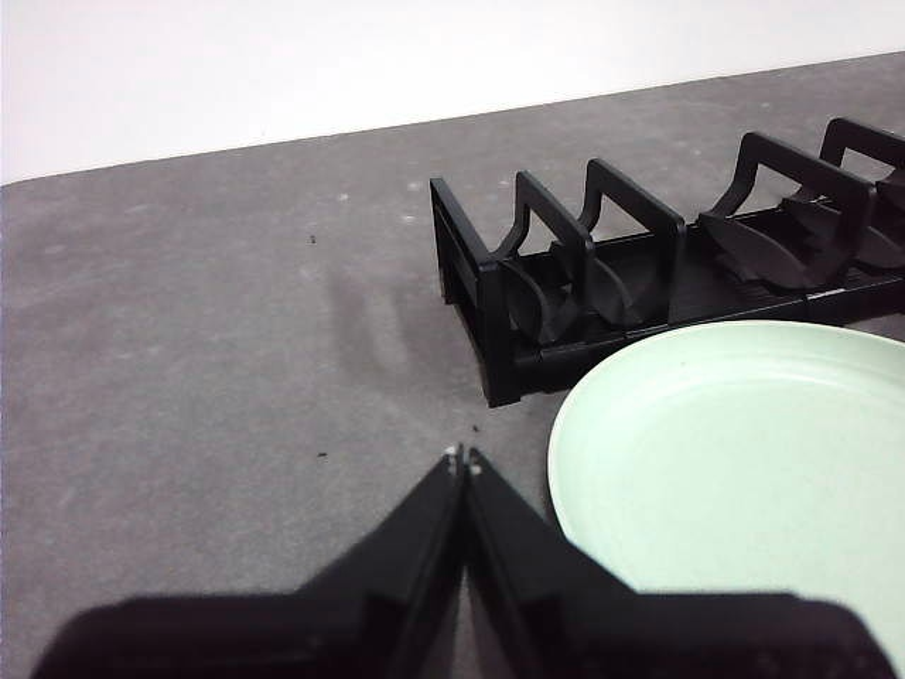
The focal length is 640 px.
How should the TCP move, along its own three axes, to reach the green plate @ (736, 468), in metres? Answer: Right 0.12 metres / down 0.08 metres / forward 0.13 metres
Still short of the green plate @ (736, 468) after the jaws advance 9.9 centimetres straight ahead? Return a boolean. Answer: True
